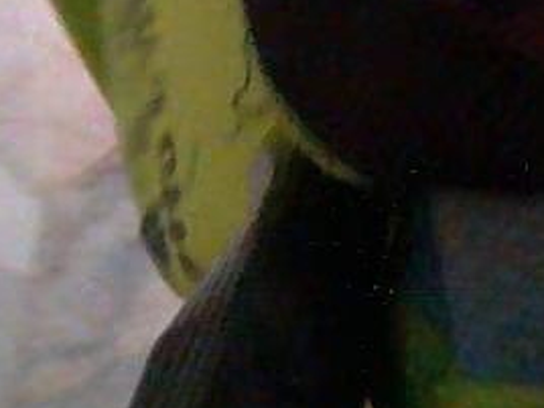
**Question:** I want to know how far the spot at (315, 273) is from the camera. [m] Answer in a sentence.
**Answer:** The spot at (315, 273) sits 0.066m from the camera.

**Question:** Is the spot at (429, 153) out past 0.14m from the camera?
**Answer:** No

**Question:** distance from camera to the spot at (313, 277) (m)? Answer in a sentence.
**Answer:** The distance between the lens and the spot at (313, 277) is 0.066m.

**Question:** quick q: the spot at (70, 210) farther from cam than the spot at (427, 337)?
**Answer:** Yes

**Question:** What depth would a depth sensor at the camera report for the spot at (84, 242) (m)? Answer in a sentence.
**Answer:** From the lens, the spot at (84, 242) is about 0.863m away.

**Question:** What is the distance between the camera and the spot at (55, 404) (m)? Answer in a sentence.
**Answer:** Looking through the camera, the spot at (55, 404) is about 0.807m away.

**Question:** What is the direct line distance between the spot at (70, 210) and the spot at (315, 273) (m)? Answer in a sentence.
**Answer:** Measured point to point, the spot at (70, 210) and the spot at (315, 273) are 0.832m apart.

